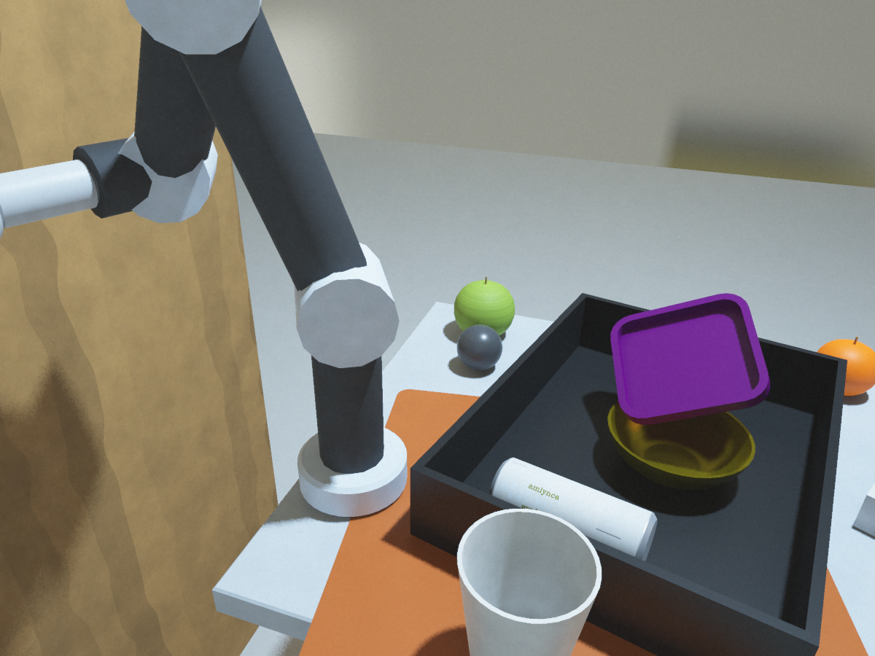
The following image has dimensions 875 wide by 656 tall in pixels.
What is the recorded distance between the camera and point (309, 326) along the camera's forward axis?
48.6 cm

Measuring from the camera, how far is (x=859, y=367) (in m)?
0.731

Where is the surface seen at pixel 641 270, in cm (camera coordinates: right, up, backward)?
(95.6, 26.8, -301.6)

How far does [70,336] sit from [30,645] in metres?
0.379

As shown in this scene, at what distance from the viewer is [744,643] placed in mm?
421

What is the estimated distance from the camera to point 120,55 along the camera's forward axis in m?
0.754

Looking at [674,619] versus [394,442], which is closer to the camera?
[674,619]

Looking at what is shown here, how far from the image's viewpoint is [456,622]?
1.600 feet

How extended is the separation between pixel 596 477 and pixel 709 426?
138mm

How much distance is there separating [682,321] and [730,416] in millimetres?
108

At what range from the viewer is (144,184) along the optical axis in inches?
21.41

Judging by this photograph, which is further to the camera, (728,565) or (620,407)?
(620,407)

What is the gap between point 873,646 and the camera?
0.478m

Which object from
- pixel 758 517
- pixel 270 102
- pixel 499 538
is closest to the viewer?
pixel 270 102

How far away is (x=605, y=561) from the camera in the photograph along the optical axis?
457 millimetres

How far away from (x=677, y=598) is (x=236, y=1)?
0.472 meters

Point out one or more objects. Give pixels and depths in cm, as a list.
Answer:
- tray (688, 360): 65.4 cm
- can (577, 506): 52.4 cm

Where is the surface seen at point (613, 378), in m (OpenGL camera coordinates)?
(0.215, -0.062, -0.785)
